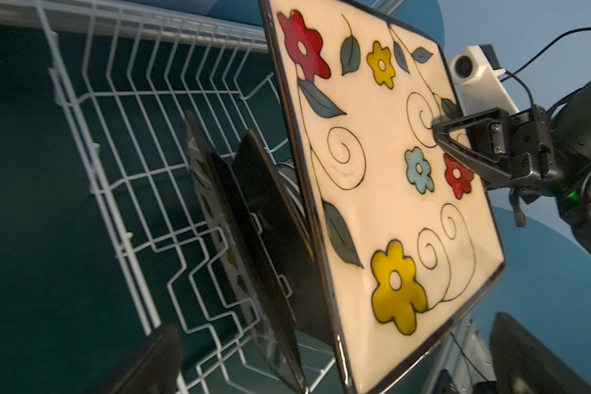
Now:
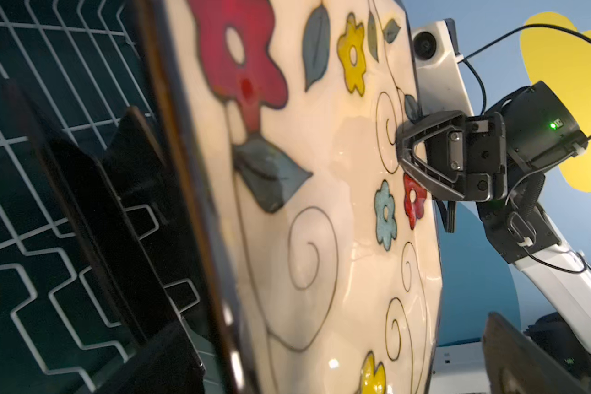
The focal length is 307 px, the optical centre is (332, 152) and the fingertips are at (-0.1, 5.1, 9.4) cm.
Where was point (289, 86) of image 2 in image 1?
[331, 70]
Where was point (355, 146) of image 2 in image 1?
[384, 115]
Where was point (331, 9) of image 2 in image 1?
[359, 38]
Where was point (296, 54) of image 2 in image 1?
[335, 57]
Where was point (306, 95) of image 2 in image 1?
[342, 77]
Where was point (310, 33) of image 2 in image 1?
[345, 49]
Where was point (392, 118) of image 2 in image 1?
[426, 111]
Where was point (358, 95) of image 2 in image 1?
[387, 88]
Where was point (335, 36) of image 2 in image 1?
[364, 52]
